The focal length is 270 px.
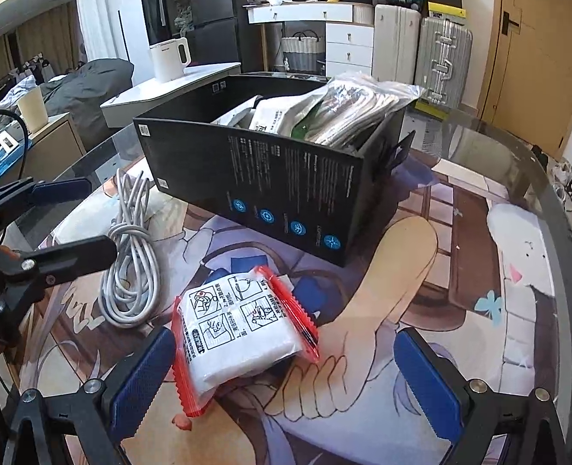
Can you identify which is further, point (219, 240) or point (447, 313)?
point (219, 240)

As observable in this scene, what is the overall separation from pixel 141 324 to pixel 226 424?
7.5 centimetres

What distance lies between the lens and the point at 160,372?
84 millimetres

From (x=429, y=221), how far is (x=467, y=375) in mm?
116

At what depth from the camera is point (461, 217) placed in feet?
0.61

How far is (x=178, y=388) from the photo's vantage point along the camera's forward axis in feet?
0.31

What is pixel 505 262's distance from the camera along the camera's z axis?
151 millimetres

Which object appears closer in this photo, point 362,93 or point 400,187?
point 362,93

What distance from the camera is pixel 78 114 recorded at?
1.16 meters

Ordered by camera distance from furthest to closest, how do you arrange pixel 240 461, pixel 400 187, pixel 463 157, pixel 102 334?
pixel 463 157
pixel 400 187
pixel 102 334
pixel 240 461

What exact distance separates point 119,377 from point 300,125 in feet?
0.51

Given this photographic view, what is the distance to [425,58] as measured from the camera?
1.26 meters

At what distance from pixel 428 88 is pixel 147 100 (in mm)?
1628

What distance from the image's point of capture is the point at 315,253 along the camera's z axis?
0.16 metres

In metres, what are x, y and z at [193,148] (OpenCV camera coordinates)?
(-0.057, -0.053, 0.154)

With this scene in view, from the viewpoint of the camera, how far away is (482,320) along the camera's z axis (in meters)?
0.12

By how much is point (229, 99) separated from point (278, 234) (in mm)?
166

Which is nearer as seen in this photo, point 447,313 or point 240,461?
point 240,461

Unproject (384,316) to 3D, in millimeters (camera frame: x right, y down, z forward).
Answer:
(53, 44, 131)

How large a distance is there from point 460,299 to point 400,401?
0.07 metres

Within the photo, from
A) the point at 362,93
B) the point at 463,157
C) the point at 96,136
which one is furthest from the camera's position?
the point at 96,136

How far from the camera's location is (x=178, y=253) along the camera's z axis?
16.7cm

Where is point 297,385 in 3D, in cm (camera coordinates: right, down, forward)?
(0.5, 7.0, 10.8)
